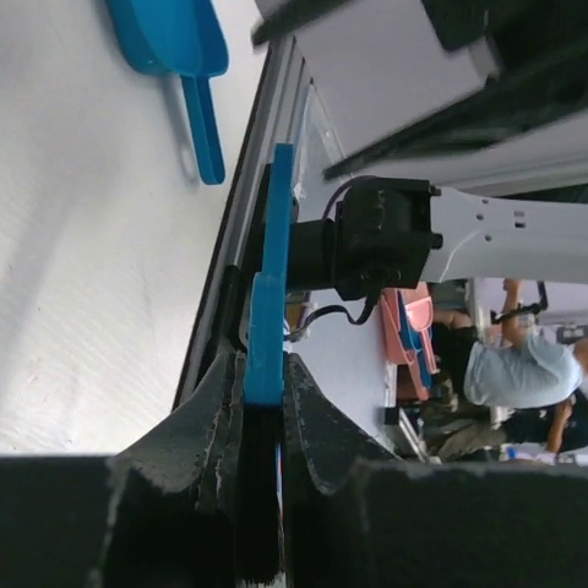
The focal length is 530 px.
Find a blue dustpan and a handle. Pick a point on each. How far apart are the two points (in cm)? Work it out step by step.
Blue dustpan: at (167, 30), depth ≈ 35.9 cm
Handle: at (196, 85), depth ≈ 35.8 cm
Gap in the image plane ≈ 4.4 cm
Depth gap = 35.9 − 35.8 = 0.1 cm
Distance = √(gap in the image plane² + depth gap²) = √(4.4² + 0.1²) = 4.4 cm
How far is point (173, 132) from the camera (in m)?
0.366
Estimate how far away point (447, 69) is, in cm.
60.4
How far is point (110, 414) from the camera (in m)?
0.282
